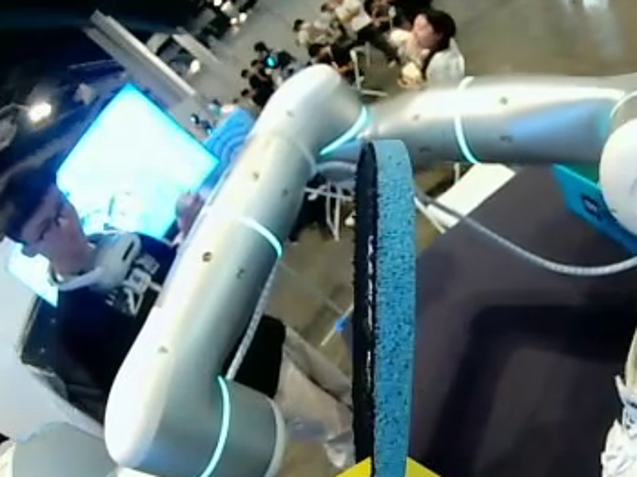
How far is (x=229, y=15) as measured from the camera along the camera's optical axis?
21.042 feet

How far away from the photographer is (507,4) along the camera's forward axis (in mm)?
4389

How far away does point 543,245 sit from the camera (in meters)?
0.726

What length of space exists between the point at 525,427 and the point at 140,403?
578 millimetres

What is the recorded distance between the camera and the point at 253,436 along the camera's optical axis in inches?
12.70

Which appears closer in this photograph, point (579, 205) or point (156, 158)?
point (579, 205)

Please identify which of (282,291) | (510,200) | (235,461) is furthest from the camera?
(282,291)

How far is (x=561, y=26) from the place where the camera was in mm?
3011

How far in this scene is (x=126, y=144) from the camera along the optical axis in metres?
1.605

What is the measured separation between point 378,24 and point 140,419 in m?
6.300

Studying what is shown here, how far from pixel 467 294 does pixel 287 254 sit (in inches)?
113.92

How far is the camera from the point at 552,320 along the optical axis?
603mm

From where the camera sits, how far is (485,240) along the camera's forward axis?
0.867m

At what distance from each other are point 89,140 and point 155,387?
1.652 m

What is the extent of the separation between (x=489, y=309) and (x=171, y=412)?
0.659 metres

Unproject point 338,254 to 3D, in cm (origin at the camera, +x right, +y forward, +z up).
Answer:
(15.3, 294.3, -12.6)

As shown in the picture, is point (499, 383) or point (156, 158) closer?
point (499, 383)

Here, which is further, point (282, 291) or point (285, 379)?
point (282, 291)

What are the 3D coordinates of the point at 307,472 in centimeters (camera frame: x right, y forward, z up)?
(-10.0, 174.0, -121.2)

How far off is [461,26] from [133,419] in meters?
6.058

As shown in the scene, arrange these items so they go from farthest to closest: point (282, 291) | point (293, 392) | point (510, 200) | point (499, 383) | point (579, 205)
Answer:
point (282, 291), point (293, 392), point (510, 200), point (579, 205), point (499, 383)

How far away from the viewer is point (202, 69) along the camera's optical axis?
21.557 ft

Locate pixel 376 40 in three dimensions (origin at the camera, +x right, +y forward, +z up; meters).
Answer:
(0.727, 5.286, 3.083)
